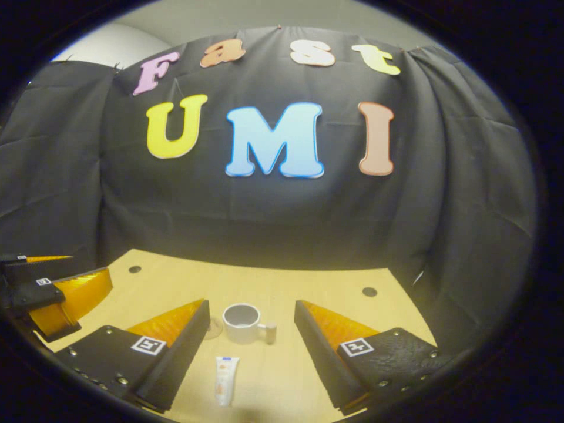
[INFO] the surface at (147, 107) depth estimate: 58.9 centimeters
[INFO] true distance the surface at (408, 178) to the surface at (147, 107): 112.1 centimeters
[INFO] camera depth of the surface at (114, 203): 70.4 centimeters
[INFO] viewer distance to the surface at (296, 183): 63.9 centimeters
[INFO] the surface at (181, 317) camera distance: 9.2 centimeters
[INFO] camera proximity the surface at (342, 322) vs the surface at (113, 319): The surface at (342, 322)
